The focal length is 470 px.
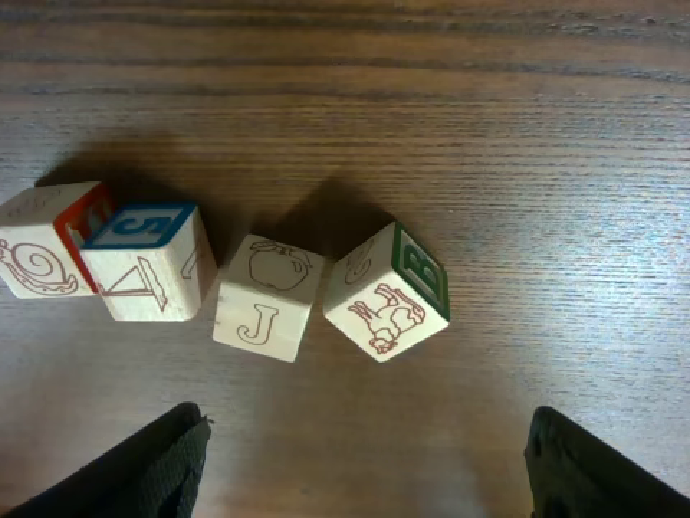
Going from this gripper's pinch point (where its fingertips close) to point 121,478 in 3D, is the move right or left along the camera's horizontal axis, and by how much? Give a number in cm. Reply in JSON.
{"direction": "left", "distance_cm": 3.5}

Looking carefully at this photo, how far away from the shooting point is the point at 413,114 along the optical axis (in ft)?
0.46

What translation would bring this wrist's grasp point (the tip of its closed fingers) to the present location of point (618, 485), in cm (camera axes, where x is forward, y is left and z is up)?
(-3.3, -3.4, 0.4)

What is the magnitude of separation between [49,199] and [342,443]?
0.17 metres

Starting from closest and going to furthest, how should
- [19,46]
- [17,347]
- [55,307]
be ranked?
1. [19,46]
2. [55,307]
3. [17,347]

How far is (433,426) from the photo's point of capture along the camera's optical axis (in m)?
0.23

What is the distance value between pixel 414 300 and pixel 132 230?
95mm

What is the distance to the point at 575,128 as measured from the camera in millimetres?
137

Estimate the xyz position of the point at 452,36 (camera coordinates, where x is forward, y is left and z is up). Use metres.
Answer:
(0.127, -0.030, 0.062)

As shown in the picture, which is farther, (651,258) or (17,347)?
(17,347)

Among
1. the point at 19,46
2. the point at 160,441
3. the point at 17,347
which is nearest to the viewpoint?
the point at 160,441

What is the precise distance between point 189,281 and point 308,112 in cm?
6.9

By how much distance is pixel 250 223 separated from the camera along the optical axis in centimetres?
17.2

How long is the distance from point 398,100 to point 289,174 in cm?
4.4

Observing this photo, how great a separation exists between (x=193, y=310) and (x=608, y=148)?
0.474 ft

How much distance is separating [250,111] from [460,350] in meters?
0.12

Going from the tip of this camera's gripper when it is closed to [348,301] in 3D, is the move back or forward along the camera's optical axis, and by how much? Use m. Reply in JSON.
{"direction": "forward", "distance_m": 0.052}

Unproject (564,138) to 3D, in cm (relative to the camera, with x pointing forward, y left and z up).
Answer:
(13.9, -6.7, 3.7)

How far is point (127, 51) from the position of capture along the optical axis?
142 millimetres

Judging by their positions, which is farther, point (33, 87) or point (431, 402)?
point (431, 402)

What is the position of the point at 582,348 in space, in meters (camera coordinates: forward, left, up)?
(0.187, -0.098, -0.037)

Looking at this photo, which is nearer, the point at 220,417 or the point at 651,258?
the point at 651,258

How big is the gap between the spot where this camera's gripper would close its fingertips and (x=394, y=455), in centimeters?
16.8

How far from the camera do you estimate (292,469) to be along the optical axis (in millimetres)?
266

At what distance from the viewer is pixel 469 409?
0.22 meters

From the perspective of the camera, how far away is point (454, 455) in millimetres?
239

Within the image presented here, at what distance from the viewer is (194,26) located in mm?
135
